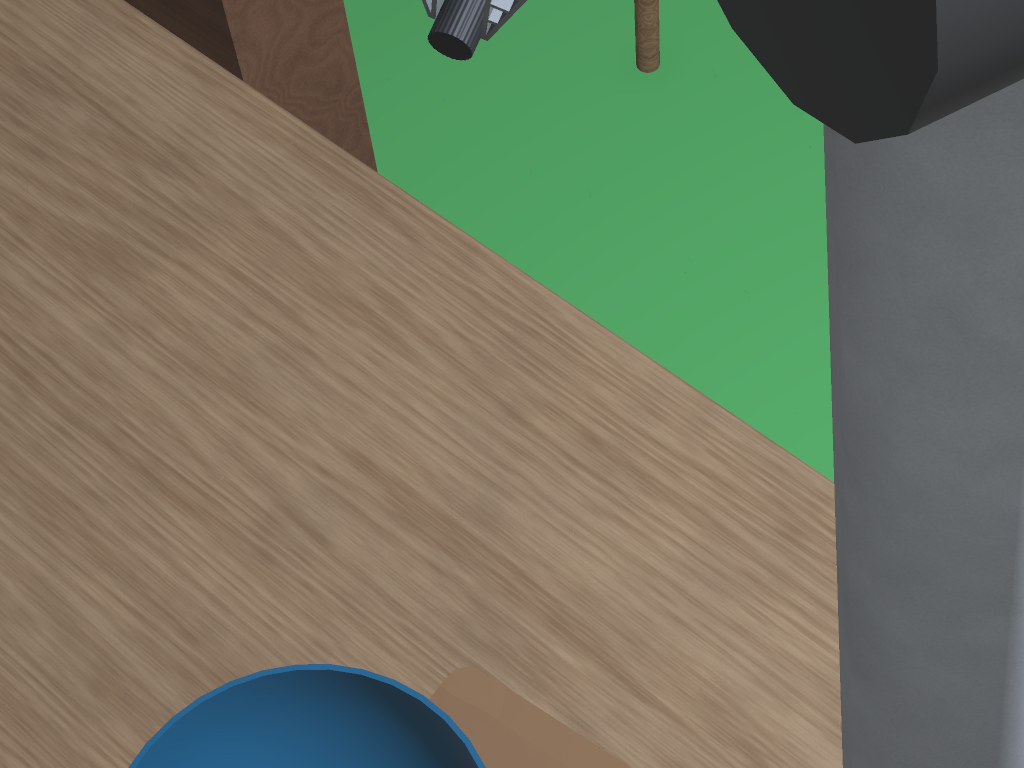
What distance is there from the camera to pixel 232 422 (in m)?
1.173

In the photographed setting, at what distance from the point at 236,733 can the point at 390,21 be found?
1616 mm

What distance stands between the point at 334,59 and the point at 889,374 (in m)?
1.257

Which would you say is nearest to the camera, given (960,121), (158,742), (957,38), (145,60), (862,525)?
(957,38)

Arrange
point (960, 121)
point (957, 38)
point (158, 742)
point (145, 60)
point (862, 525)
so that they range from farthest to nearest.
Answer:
point (145, 60)
point (158, 742)
point (862, 525)
point (960, 121)
point (957, 38)

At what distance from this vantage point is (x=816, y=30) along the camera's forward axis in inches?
15.71

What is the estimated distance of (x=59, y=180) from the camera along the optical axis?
1277 millimetres

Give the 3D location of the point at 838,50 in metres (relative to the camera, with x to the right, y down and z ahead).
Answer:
(0.062, -0.063, 0.394)

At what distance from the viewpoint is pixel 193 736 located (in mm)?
1009

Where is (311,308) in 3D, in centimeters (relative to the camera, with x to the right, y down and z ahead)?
(-11.6, -4.4, 121.2)

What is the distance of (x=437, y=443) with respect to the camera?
1156 mm

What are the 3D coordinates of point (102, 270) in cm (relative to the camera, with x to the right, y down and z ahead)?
(-24.3, -6.7, 123.7)

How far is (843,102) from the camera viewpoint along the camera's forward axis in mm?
403

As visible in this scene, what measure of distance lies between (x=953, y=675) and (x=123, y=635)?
2.051ft

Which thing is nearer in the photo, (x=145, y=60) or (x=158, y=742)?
(x=158, y=742)

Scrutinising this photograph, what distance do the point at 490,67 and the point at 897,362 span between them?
2018 mm

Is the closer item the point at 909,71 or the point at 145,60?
the point at 909,71

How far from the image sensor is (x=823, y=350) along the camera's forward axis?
7.291ft

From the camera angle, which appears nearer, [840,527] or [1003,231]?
[1003,231]

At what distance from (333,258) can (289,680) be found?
309 millimetres

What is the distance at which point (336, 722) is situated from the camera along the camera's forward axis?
102.8cm

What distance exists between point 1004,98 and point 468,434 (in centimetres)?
76.1

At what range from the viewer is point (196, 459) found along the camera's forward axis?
3.812 ft
